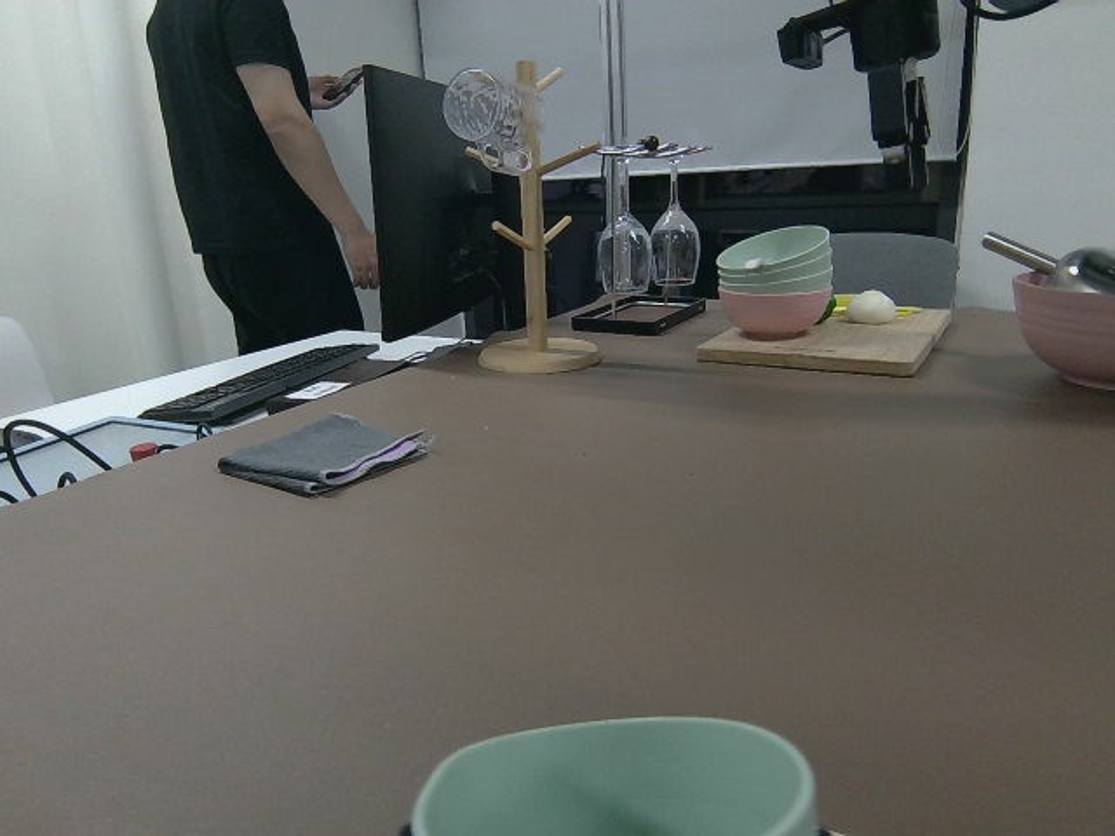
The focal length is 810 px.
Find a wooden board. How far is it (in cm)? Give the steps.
Pixel: (896, 347)
Edge pixels: (699, 359), (935, 341)
Size in the image = sqrt((935 - 699)^2 + (359 - 341)^2) = 237 px
True size: about 26.4 cm
Distance from the camera = focal length * true size / size in the image = 810 * 26.4 / 237 = 90.2 cm
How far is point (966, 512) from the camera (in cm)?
51.3
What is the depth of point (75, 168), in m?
2.188
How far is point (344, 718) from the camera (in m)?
0.346
